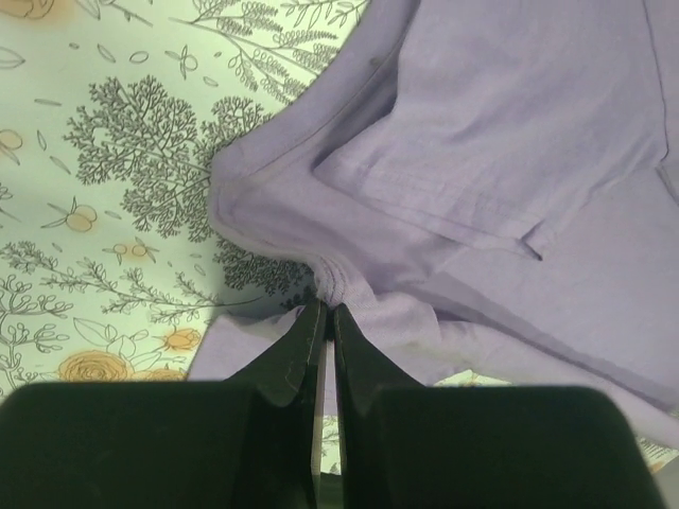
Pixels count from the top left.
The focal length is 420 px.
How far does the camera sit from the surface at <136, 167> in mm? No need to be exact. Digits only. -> 192
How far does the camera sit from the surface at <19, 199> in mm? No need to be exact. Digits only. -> 186
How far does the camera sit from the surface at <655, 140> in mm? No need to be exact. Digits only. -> 273
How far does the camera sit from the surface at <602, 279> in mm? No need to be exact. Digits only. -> 339
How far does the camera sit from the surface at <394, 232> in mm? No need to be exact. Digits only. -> 250
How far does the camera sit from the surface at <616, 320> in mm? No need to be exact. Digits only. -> 383
